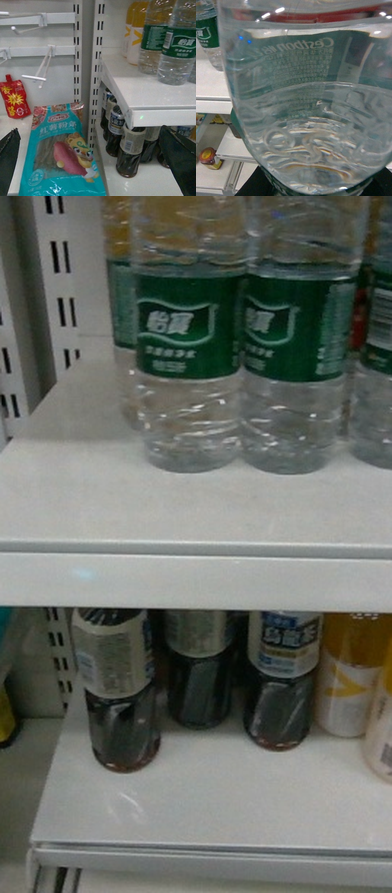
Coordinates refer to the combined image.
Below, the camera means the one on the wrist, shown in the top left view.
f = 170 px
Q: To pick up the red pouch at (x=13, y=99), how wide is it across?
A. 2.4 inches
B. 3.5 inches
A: B.
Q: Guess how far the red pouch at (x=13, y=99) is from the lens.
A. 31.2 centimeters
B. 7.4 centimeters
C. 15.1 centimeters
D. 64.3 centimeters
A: D.
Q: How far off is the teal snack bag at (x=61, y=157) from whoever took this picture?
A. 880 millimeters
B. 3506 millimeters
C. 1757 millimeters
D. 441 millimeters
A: D.
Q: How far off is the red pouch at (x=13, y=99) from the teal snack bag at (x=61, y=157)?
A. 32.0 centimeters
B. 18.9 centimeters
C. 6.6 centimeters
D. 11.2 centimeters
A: A.
